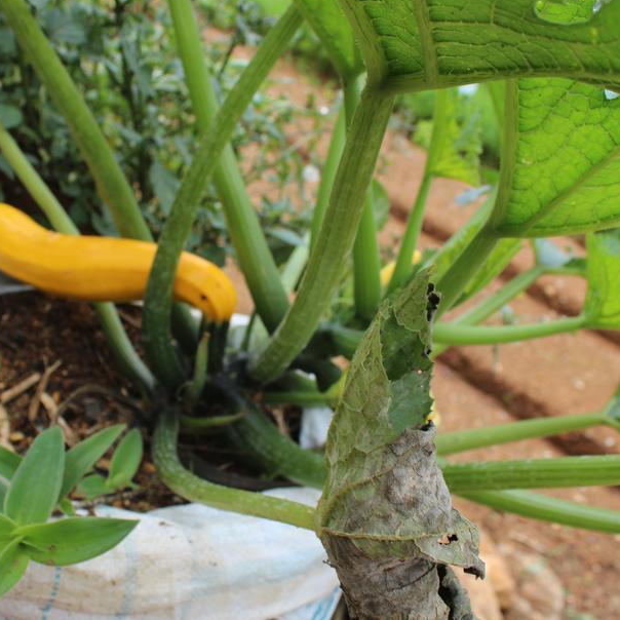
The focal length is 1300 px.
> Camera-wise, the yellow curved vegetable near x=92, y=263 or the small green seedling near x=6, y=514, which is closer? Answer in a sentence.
Out of the yellow curved vegetable near x=92, y=263 and the small green seedling near x=6, y=514, closest to the camera is the small green seedling.
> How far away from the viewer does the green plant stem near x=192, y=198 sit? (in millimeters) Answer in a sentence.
The depth of the green plant stem near x=192, y=198 is 803 millimeters.
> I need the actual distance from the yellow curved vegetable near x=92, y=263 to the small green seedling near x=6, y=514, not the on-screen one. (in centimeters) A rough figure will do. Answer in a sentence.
The yellow curved vegetable near x=92, y=263 and the small green seedling near x=6, y=514 are 22 centimeters apart.
